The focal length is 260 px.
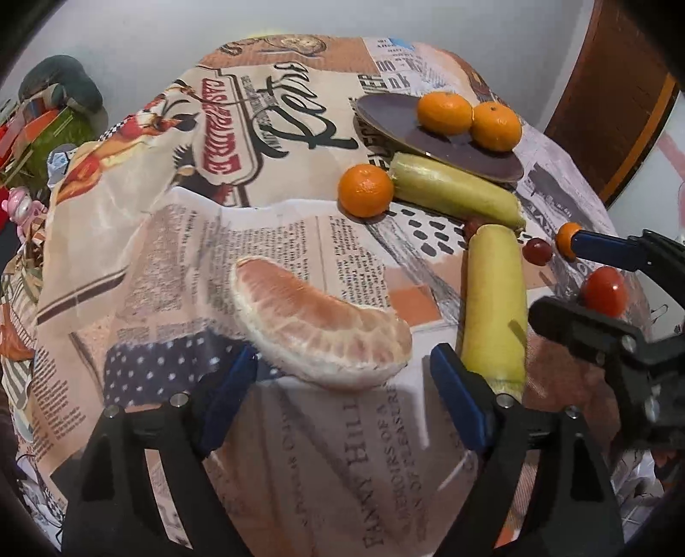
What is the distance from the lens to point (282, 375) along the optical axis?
0.116m

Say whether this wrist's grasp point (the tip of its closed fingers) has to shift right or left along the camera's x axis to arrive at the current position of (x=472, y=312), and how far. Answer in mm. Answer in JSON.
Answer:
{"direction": "right", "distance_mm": 67}

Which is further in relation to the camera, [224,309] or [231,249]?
[231,249]

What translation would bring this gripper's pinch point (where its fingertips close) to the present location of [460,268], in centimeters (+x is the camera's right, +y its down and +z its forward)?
(7.5, -4.0, 2.7)

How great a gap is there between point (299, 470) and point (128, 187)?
0.798ft

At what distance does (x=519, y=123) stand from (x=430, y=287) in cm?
24.7

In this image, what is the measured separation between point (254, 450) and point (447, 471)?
0.088 m

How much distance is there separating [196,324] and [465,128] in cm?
29.1

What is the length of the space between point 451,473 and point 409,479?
0.020 m

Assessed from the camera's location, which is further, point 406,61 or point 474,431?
point 406,61

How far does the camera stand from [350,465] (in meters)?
0.092

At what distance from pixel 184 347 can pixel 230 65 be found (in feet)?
1.459

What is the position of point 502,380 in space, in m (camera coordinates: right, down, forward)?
(0.069, 0.046, 0.093)

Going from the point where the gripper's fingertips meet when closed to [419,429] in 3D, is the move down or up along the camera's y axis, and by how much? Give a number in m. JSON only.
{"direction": "down", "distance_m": 0.034}

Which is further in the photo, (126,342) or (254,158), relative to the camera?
(254,158)

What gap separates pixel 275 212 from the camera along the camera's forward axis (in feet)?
0.571

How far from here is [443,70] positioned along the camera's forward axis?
363 mm

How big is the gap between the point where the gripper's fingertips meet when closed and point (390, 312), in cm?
2.9

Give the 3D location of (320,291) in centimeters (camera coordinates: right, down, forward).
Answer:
(-1.2, 0.8, 12.9)

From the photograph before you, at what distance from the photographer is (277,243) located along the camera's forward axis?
0.524 ft

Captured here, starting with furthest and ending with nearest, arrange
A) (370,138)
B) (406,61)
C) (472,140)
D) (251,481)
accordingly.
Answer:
(406,61), (472,140), (370,138), (251,481)

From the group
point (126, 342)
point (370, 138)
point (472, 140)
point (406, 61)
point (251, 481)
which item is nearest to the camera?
point (251, 481)

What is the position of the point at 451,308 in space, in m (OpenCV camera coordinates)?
(0.061, 0.018, 0.140)

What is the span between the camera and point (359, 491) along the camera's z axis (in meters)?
0.085

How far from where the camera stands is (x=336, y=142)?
217 mm

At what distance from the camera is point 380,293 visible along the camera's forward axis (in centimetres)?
14.5

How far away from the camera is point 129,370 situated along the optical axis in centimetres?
11.0
